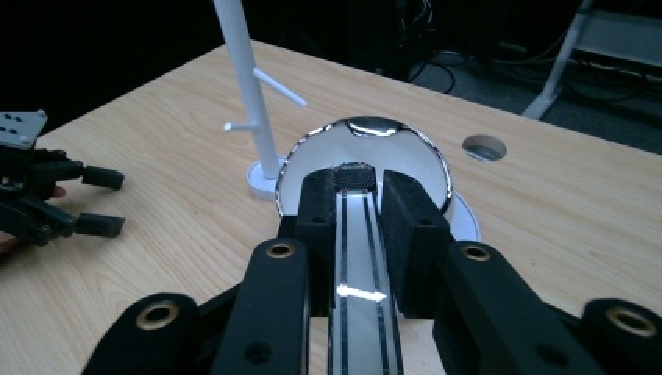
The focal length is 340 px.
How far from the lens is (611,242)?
298 mm

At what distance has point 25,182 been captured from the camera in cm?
32.0

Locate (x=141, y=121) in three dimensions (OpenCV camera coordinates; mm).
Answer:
(-289, -101, 516)

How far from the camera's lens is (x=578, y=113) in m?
1.454

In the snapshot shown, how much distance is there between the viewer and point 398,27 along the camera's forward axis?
1.586 metres

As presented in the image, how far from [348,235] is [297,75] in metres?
0.518

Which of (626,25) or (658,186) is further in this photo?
(626,25)

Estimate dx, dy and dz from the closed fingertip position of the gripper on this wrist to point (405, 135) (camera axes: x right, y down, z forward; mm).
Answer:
(49, -46, 148)

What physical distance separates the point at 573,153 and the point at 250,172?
0.367 meters

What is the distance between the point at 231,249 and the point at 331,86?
31.2 centimetres

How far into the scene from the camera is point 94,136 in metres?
0.500

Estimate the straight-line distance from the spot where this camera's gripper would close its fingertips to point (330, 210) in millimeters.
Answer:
30

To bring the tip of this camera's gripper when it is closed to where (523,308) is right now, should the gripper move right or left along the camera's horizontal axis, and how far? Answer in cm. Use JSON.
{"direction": "right", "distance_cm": 2.4}

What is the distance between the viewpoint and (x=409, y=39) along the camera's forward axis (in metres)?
1.706

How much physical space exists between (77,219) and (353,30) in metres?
1.532

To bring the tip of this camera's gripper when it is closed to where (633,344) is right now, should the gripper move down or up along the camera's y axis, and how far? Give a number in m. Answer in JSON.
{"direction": "down", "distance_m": 0.018}

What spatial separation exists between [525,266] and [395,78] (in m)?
1.539

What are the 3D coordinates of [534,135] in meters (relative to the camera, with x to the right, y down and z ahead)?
(0.247, -0.063, 0.409)

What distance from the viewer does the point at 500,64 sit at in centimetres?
176.7

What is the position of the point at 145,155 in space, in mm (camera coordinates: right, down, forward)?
(-248, -43, 455)

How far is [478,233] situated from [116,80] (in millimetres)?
978

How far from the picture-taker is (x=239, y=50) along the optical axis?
279 mm

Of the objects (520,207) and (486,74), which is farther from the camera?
(486,74)

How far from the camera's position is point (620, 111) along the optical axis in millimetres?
1441

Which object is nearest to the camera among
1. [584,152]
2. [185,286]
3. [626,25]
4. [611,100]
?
[185,286]

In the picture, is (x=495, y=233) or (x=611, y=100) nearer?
(x=495, y=233)

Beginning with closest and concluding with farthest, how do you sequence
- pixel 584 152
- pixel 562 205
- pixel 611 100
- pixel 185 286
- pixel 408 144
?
pixel 408 144, pixel 185 286, pixel 562 205, pixel 584 152, pixel 611 100
